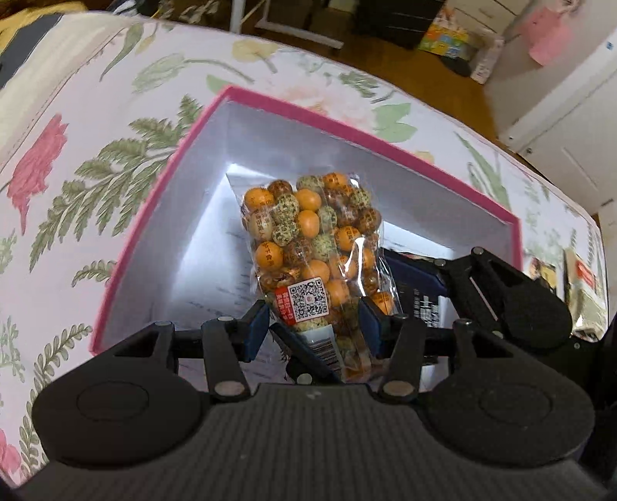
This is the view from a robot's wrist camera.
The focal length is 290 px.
**Let me know whether point <317, 30> is farther from the camera than 240 cm. Reply YES or NO.**
NO

**What is the distance between the camera and point <552, 243>? Round it. Reply in plain English.**
Looking through the camera, point <552, 243> is about 38 cm away.

**I want to know how far point <490, 38> is from point <457, 94>. Round it. Reply in plain English.**
The distance from point <490, 38> to point <457, 94> is 48 cm.

**depth of point <413, 91> relative to point <113, 147>, how much more
Round it. Reply in plain English.**
Behind point <113, 147>, at a greater camera distance, sits point <413, 91>, by 83 cm.

**What's the camera depth reading for point <490, 38>? Round it. Reply in plain English.**
Seen from the camera, point <490, 38> lies at a depth of 109 cm.

